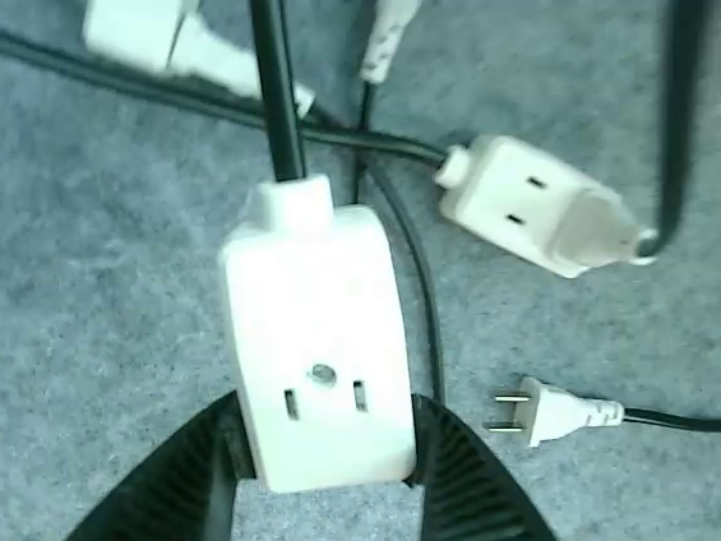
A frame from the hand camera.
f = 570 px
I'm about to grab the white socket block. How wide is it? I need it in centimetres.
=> Maybe 3.1 cm.
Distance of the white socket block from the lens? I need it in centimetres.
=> Roughly 10.3 cm.
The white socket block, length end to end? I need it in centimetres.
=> 5.8 cm or so.
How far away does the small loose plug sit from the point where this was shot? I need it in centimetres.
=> That's 20.9 cm.
